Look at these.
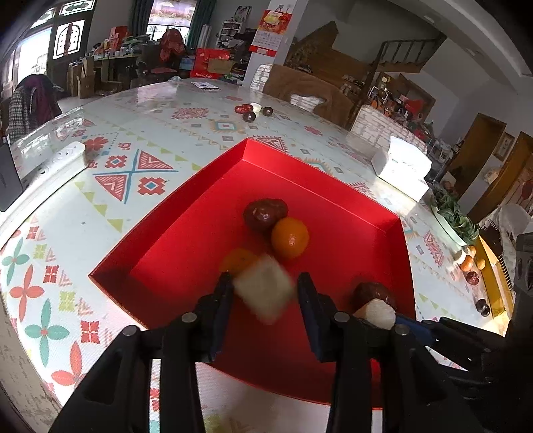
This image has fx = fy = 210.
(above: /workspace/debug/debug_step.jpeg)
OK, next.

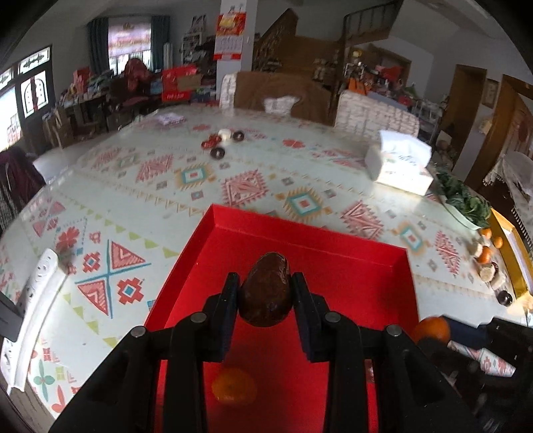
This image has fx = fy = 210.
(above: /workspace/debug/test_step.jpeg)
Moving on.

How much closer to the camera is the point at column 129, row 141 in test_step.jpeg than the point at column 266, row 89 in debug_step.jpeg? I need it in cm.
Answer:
37.3 centimeters
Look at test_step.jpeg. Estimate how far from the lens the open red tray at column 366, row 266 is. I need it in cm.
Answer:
~21.5 centimeters
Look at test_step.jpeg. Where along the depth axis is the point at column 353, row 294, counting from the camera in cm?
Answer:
~19.0 centimeters
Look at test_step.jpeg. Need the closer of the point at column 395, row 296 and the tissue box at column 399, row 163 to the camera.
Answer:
the point at column 395, row 296
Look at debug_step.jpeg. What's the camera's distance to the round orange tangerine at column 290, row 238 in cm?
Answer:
~15.9 centimeters
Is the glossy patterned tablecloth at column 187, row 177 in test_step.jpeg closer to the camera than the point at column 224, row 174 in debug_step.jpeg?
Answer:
no
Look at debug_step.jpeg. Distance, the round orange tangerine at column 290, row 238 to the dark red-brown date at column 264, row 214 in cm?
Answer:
~2.9 centimeters
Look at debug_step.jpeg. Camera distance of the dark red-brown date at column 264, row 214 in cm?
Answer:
~17.0 centimeters
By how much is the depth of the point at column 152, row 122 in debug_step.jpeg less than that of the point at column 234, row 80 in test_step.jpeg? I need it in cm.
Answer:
42.5 centimeters
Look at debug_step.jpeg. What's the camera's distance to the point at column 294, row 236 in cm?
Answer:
~16.0 centimeters
